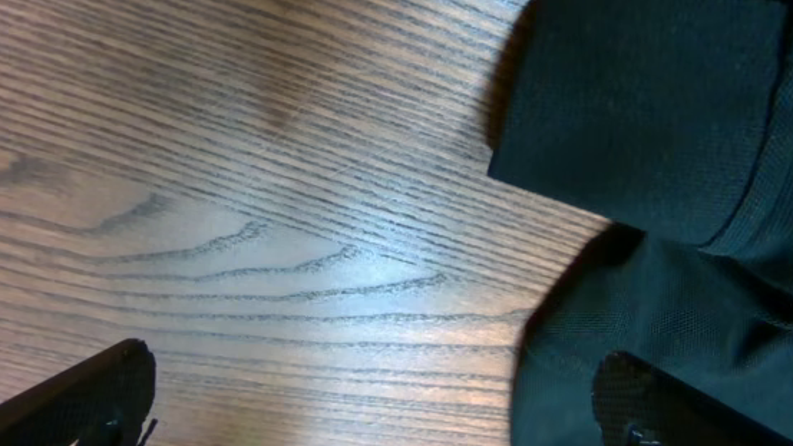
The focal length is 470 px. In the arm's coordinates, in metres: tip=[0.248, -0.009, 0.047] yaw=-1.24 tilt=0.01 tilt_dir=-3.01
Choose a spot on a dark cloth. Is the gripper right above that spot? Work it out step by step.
Dark cloth: at (670, 126)
Where the gripper would land: (376, 226)
Offset right in the picture ≈ 0.072 m
Offset up in the picture ≈ 0.039 m
Picture right, in the arm's axes = (cos(yaw), sin(yaw)) = (cos(-1.24), sin(-1.24)) = (0.325, -0.946)
Picture up, in the arm's axes = (-sin(yaw), cos(yaw)) = (0.946, 0.325)
Move = offset right × picture right + offset up × picture up = 0.072 × (0.325, -0.946) + 0.039 × (0.946, 0.325) = (0.060, -0.055) m
New position = tip + move = (0.248, -0.009) + (0.060, -0.055) = (0.308, -0.064) m
Distance to move = √(0.060² + (-0.055)²) = 0.081 m
Lined up (within 0.02 m)? 0.081 ≥ 0.02, so no
